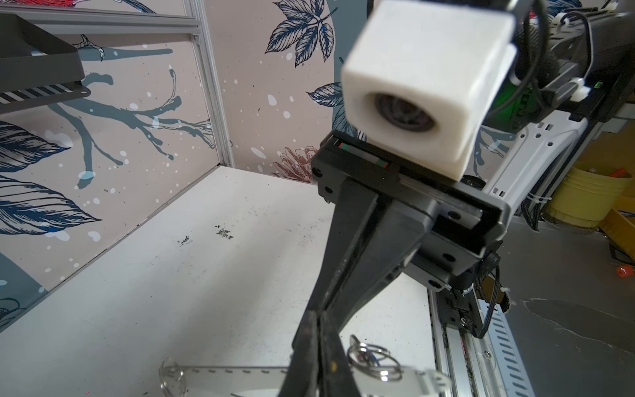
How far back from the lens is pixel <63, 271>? The estimated depth of pixel <63, 271> from the camera is 18.8 in.
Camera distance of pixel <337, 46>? Relative to the camera, pixel <337, 46> sits at a depth of 22.8 in.
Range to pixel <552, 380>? The depth of pixel <552, 380> is 13.7 in.
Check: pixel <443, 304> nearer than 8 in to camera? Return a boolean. false
